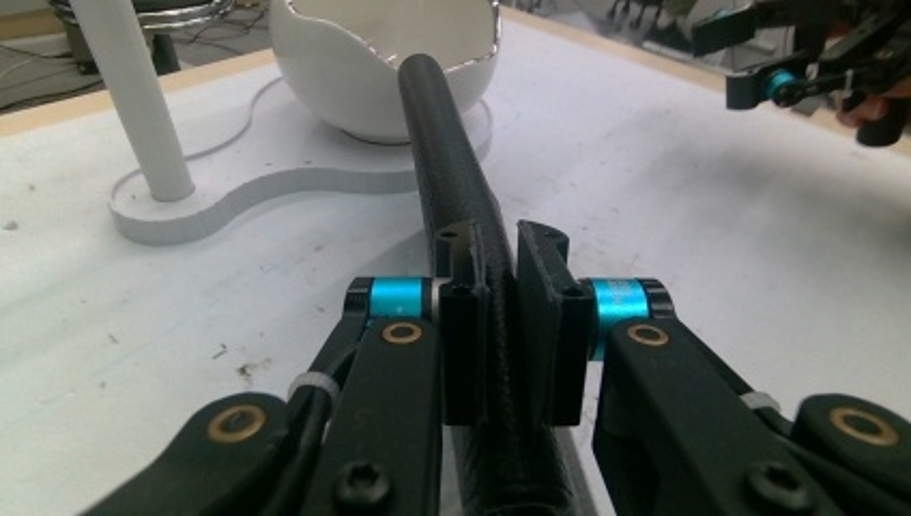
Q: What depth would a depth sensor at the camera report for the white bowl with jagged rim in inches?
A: 9.3
